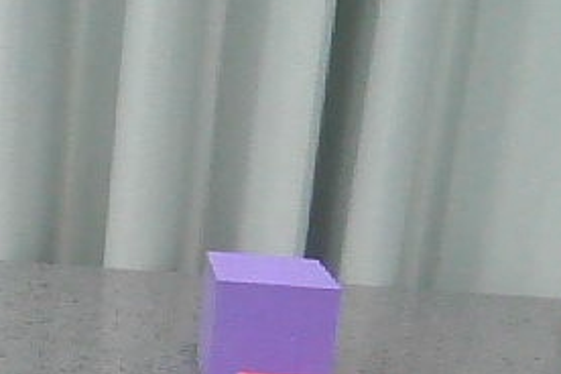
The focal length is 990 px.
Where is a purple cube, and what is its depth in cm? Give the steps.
Location: (271, 309)
Edges: (201, 322), (337, 333)
Span in pixels = sqrt((337 - 201)^2 + (333 - 322)^2) = 136 px
True span ≈ 6.6 cm
Depth = focal length * true span / span in pixels = 990 * 6.6 / 136 = 48.0 cm
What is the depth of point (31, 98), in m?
0.705
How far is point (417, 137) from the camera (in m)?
0.731
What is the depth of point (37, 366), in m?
0.510
